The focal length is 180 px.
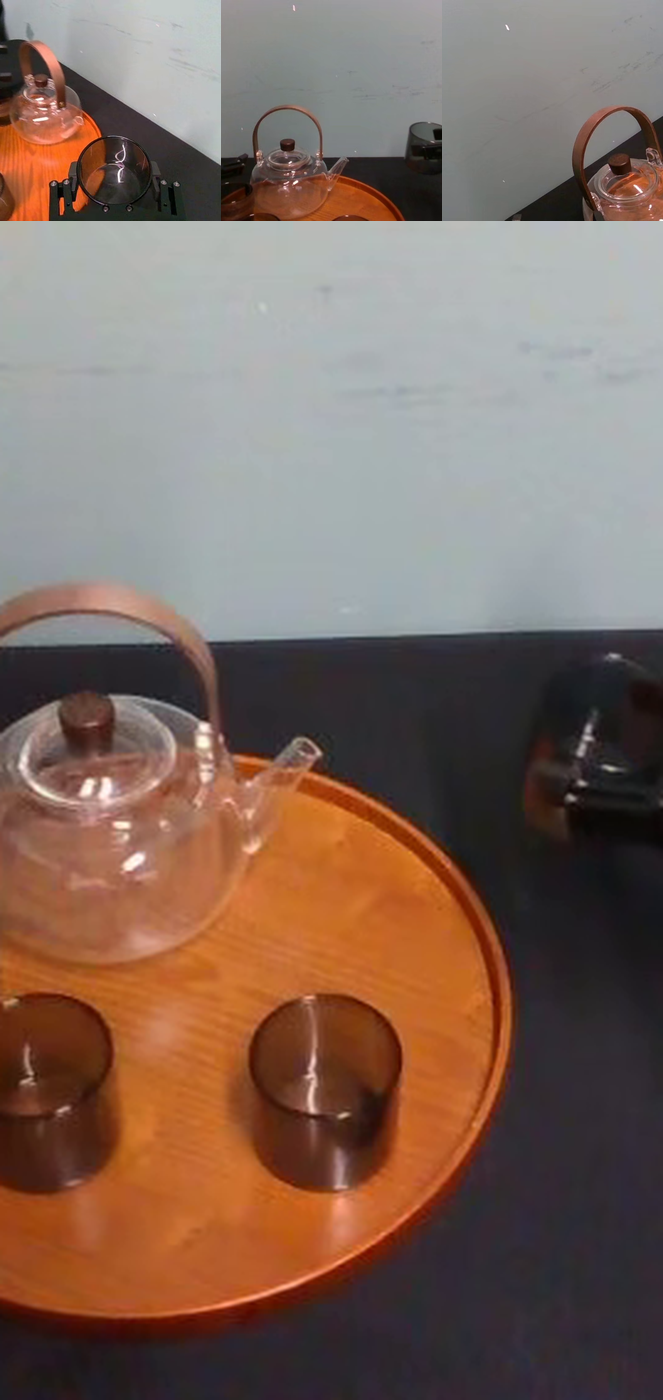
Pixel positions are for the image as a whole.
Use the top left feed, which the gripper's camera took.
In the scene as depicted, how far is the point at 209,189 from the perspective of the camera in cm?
31.8

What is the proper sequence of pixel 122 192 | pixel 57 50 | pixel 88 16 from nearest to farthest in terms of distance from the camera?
pixel 122 192, pixel 88 16, pixel 57 50

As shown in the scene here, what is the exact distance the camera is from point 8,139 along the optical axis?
366 mm

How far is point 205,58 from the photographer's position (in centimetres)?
30.8

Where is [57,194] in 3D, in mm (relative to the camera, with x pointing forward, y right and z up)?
(142, -43, -67)

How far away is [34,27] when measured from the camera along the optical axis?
70.4cm

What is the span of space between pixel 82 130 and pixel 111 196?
232 mm

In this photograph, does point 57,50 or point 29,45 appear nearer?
point 29,45

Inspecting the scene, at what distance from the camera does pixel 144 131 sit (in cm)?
42.1

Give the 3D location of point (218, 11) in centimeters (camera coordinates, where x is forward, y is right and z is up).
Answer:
(27.0, 15.9, 14.6)

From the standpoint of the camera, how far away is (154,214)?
0.123 metres

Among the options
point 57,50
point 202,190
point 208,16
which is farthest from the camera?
point 57,50

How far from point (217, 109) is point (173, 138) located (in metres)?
0.115

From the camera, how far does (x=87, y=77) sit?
58.2 centimetres

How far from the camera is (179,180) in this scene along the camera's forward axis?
0.329m

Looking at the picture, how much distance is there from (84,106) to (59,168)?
190 mm

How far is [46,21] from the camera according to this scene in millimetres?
622

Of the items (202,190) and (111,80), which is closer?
(202,190)

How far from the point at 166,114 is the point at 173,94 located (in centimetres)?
5.5

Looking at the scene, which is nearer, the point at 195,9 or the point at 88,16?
the point at 195,9

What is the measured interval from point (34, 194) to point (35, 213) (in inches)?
1.19

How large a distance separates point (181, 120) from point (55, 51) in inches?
19.90

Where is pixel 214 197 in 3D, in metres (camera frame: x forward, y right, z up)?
(0.308, 0.178, -0.149)
